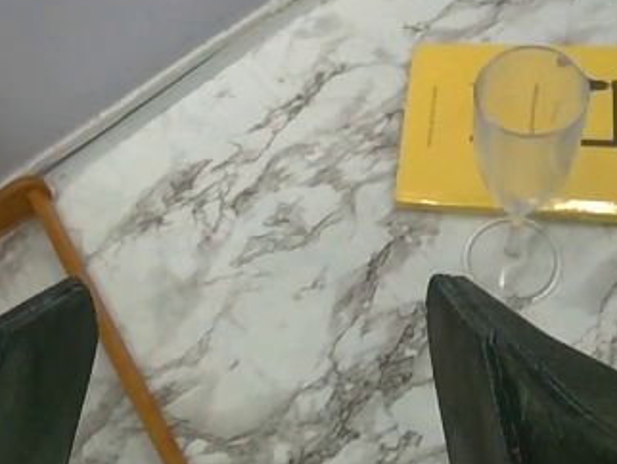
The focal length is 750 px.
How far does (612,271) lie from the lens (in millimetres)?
527

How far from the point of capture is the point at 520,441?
0.094m

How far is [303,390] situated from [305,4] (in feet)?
1.166

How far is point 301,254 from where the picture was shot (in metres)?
0.577

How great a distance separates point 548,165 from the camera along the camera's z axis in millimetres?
374

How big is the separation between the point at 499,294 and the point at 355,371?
0.376ft

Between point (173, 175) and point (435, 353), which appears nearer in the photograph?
point (435, 353)

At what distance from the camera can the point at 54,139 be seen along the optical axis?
2.175 ft

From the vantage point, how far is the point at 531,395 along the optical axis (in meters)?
0.090

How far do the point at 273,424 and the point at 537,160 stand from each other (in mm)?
269

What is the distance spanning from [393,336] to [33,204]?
0.311 m

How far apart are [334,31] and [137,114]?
0.630 ft

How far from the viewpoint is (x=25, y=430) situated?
4.35 inches

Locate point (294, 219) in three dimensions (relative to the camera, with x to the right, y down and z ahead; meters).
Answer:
(-0.011, -0.010, 0.592)

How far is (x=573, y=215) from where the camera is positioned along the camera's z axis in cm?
54.2

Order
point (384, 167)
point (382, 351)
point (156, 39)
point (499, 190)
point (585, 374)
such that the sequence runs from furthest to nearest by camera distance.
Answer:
point (156, 39) > point (384, 167) > point (382, 351) > point (499, 190) > point (585, 374)

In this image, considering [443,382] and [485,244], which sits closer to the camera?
[443,382]

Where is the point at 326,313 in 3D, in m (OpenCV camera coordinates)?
(0.013, 0.059, 0.553)

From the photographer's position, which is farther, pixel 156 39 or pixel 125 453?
pixel 156 39

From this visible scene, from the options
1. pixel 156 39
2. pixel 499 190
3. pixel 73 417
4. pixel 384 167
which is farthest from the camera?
pixel 156 39

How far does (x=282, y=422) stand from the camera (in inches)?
20.69

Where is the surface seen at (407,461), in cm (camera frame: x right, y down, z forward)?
(6.5, 15.0, 50.0)

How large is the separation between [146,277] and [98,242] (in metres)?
0.057
